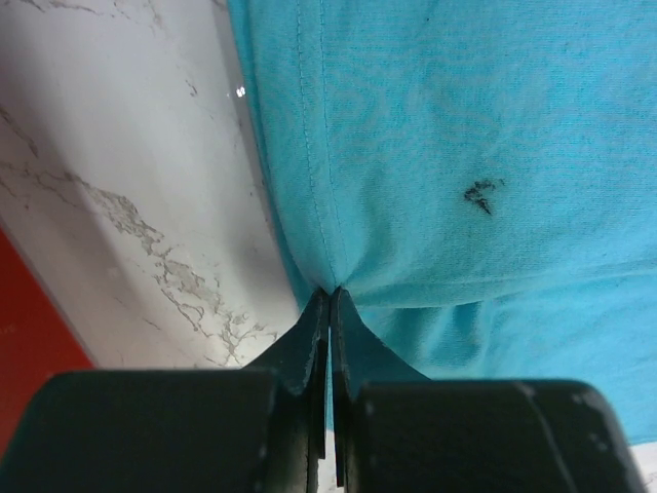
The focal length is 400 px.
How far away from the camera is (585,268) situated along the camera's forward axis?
150 millimetres

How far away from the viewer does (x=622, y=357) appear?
0.18 meters

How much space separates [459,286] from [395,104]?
70mm

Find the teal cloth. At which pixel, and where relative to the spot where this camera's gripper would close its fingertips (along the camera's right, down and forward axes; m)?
(441,135), offset (0.035, -0.054, -0.024)

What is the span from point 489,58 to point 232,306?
0.396 feet

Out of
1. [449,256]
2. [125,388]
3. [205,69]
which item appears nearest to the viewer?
[125,388]

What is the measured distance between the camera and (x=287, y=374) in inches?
2.97

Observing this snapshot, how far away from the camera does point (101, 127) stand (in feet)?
0.39

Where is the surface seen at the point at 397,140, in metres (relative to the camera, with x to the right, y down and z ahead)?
(0.020, -0.034, 0.127)

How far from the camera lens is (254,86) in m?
0.12

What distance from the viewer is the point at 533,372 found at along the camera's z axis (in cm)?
18.3

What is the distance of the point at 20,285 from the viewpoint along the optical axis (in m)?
0.13

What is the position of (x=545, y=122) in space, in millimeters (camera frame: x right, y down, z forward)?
(66, -39, 125)

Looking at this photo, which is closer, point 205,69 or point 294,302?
point 205,69

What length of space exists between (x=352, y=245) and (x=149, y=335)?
0.09 metres

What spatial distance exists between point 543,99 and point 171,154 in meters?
0.12

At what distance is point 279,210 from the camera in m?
0.13

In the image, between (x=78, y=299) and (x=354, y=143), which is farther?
(x=78, y=299)
